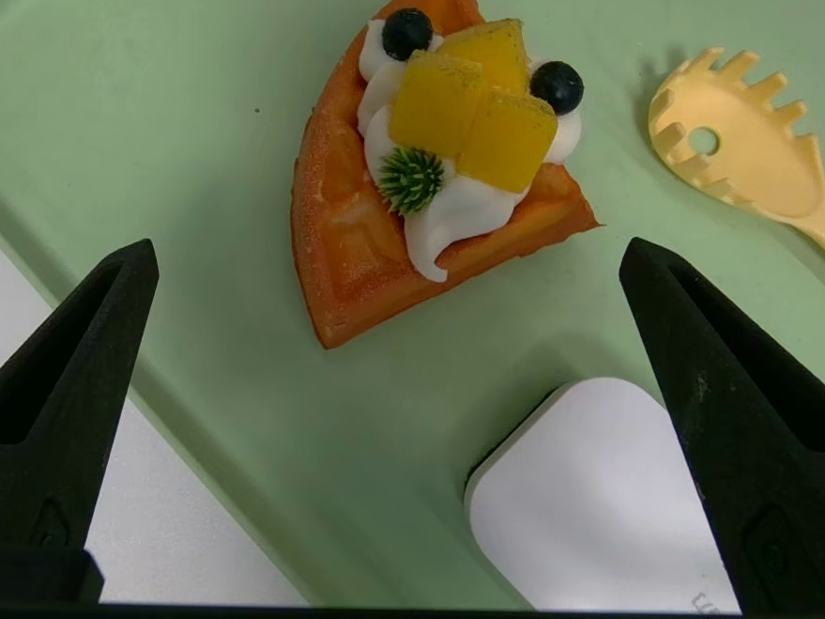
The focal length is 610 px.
- width across the fruit pastry located at (435, 190) (centimetres): 7.7
- spatial distance the pale yellow spaghetti server located at (761, 171) to the fruit pastry located at (435, 190) (centimetres): 11.1
